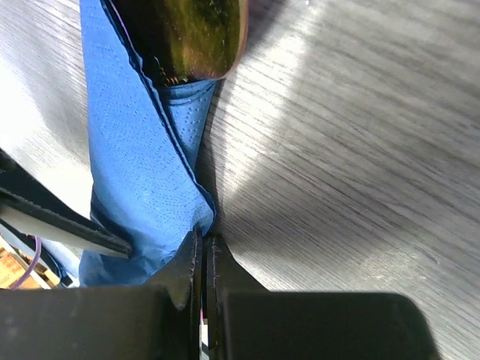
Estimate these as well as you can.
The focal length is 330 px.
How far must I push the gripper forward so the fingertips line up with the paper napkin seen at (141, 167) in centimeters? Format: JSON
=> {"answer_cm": 0.8}
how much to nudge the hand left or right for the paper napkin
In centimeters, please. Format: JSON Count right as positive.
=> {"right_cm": -2.5}
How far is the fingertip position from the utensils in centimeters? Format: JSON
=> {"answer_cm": 9.2}
